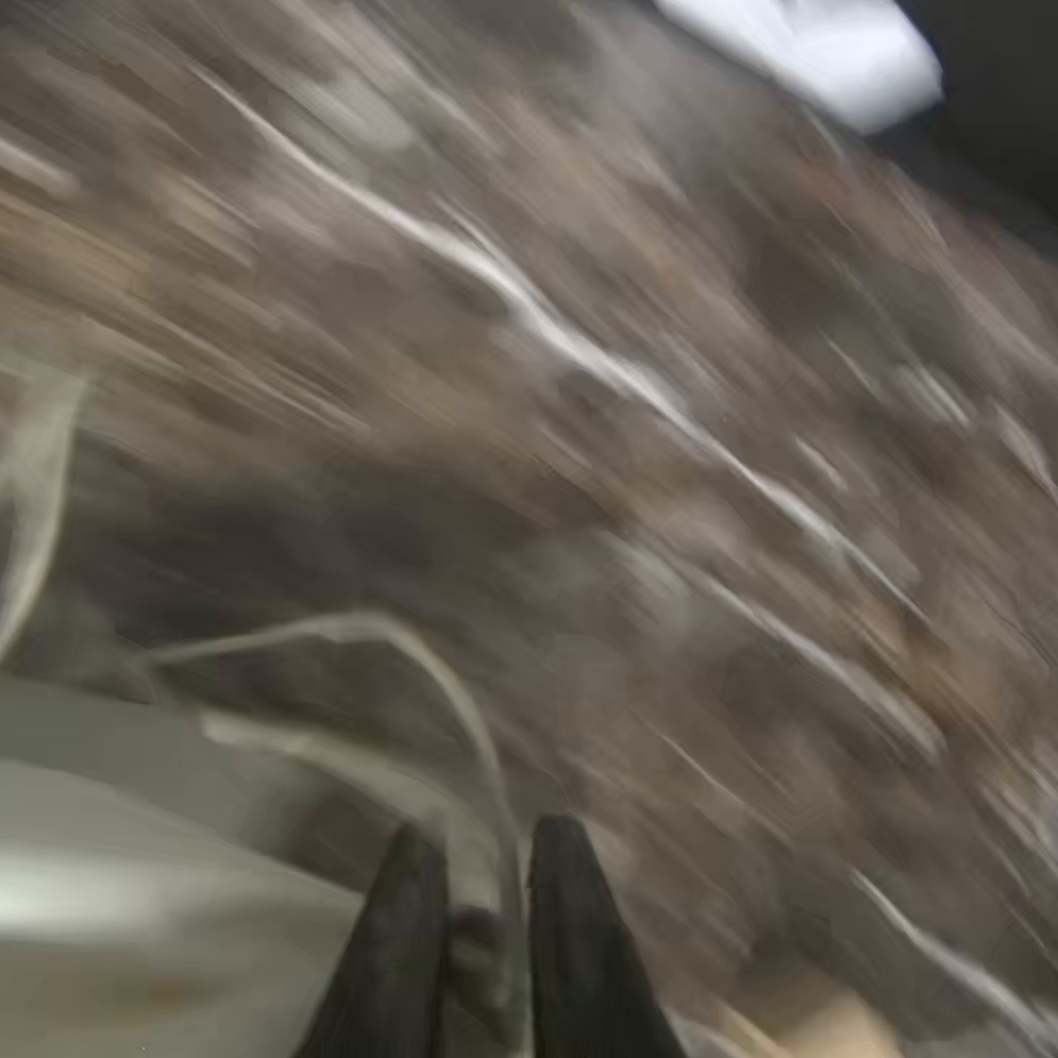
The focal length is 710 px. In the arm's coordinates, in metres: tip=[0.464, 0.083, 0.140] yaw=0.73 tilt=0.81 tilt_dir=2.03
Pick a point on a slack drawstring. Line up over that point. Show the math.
Slack drawstring: pixel (464, 710)
Where the gripper would land: (371, 759)
Gap right in the picture ≈ 0.028 m
Gap up in the picture ≈ 0.011 m
Picture right, in the arm's axes = (cos(yaw), sin(yaw)) = (cos(0.73), sin(0.73)) = (0.745, 0.667)
Picture up, in the arm's axes = (-sin(yaw), cos(yaw)) = (-0.667, 0.745)
Move = gap right * picture right + gap up * picture up = 0.028 * (0.745, 0.667) + 0.011 * (-0.667, 0.745) = (0.014, 0.027) m
Target = tip + move = (0.464, 0.083) + (0.014, 0.027) = (0.478, 0.110) m
Distance to move = sqrt(0.014^2 + 0.027^2) = 0.030 m
Lined up before moving (within 0.02 m)? 0.030 >= 0.02, so no
